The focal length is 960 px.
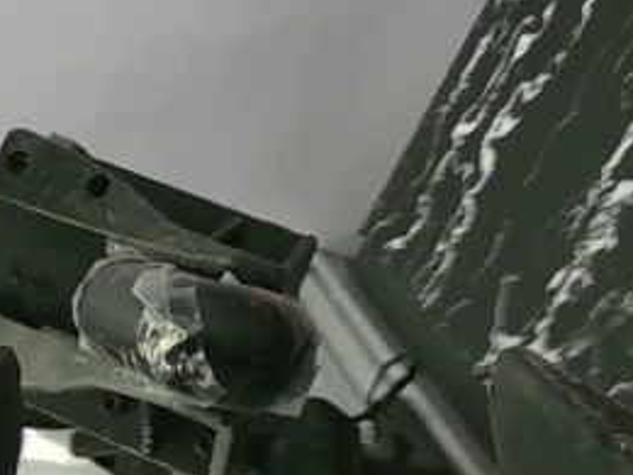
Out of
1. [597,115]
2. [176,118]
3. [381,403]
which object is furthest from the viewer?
[176,118]

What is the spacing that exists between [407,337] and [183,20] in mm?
295

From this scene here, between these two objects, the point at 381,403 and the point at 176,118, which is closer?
the point at 381,403

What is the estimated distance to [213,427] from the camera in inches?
10.58

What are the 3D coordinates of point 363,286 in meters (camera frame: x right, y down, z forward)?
(0.038, 0.040, 0.793)

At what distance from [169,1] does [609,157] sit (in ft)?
1.127

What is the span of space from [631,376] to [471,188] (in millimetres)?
213

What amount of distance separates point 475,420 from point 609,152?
0.188m

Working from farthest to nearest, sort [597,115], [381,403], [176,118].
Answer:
[176,118], [381,403], [597,115]

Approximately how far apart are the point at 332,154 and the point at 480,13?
170mm

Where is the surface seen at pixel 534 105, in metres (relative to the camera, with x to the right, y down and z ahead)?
(0.148, -0.090, 0.664)

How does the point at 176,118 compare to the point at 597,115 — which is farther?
the point at 176,118

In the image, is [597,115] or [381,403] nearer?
[597,115]

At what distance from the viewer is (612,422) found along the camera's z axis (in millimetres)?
109

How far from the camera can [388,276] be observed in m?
0.759

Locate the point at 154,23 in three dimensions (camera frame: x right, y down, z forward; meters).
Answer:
(-0.125, -0.164, 0.724)

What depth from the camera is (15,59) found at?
2.304 ft

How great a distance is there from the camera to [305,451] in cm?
53.5

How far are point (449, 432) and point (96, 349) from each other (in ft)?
1.488

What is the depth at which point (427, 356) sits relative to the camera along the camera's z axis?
2.241 ft

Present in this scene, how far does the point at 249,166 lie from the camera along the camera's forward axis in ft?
2.641

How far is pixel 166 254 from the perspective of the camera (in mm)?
231

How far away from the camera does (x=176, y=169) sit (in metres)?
0.785
